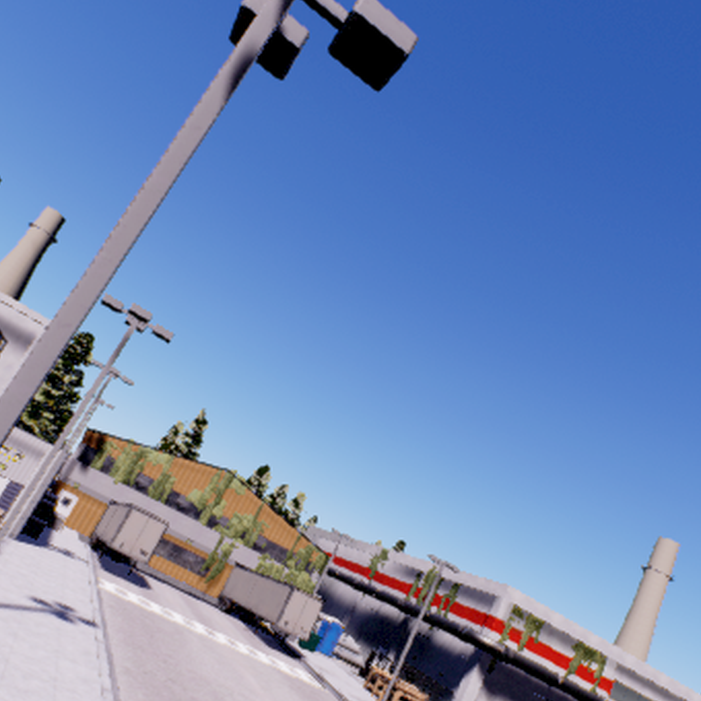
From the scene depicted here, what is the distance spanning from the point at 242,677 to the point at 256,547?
29.7m

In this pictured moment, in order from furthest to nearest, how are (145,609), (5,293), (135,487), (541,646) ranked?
(5,293) > (135,487) > (541,646) > (145,609)

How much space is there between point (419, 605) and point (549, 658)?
11.7 metres

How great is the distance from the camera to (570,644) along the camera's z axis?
4879 centimetres

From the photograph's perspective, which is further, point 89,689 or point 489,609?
point 489,609

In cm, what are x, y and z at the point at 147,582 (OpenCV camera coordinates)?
(-1394, 1615, 4412)

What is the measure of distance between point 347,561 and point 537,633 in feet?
94.6

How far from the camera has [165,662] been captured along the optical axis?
80.3ft

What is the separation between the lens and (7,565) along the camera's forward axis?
85.3 feet

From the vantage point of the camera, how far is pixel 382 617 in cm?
5987

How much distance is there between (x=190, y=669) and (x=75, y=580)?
8.27m

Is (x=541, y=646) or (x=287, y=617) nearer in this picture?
(x=287, y=617)

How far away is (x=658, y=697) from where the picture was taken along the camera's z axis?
51274mm

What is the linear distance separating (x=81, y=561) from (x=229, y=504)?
71.1 ft

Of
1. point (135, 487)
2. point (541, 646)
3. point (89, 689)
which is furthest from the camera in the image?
point (135, 487)

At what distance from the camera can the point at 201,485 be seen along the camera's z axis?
2246 inches

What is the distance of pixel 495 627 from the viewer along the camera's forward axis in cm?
4632

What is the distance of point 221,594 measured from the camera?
55873 millimetres

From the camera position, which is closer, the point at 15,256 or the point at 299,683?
the point at 299,683

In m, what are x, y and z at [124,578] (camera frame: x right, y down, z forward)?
(-14.30, 14.64, 40.73)

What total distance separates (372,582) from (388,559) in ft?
9.97

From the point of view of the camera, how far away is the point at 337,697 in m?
35.9

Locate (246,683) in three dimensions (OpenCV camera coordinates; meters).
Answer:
(-4.60, 14.84, 28.03)
